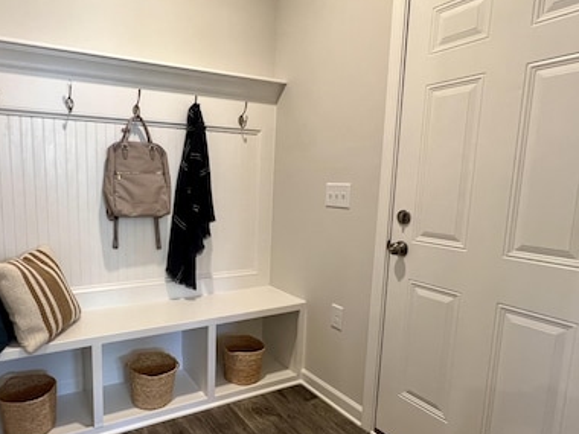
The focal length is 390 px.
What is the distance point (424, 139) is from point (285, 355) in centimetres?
147

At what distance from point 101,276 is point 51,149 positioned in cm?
70

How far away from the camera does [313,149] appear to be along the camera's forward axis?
2209mm

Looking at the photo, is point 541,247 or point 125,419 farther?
point 125,419

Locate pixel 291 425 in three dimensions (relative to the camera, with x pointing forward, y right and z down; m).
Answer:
(1.90, -0.01, 1.03)

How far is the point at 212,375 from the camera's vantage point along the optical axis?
6.44 feet

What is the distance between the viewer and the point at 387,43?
1.84 m

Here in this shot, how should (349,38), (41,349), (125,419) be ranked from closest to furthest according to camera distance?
(41,349) → (125,419) → (349,38)

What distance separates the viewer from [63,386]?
1.82 meters

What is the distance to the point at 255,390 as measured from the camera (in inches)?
84.2

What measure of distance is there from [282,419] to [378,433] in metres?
0.45

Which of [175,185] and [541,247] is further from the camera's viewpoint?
[175,185]

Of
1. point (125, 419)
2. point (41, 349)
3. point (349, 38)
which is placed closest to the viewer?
point (41, 349)

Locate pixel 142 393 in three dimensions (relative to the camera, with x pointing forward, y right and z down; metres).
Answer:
(1.76, -0.73, 0.87)

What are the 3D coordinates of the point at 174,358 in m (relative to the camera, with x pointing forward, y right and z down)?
(2.08, -0.66, 0.80)

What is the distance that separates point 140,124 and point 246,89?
2.20 feet

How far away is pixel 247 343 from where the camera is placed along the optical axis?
2348 mm

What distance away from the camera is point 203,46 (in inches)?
87.2

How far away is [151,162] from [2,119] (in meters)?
0.72

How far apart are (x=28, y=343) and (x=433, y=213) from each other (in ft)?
5.58

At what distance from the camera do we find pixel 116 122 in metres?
1.90

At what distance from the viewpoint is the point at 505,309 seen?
151cm
